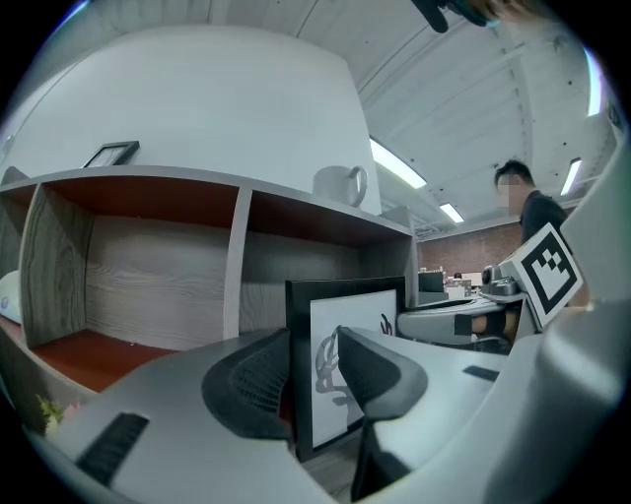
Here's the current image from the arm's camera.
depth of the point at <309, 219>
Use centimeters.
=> approximately 18.5 cm
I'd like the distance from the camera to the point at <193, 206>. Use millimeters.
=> approximately 140 mm
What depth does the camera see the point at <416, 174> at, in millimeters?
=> approximately 1533 mm
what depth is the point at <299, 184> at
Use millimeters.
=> approximately 296 mm
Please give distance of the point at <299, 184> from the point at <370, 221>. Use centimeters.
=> approximately 18.7 cm
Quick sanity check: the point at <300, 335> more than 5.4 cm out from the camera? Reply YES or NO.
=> YES
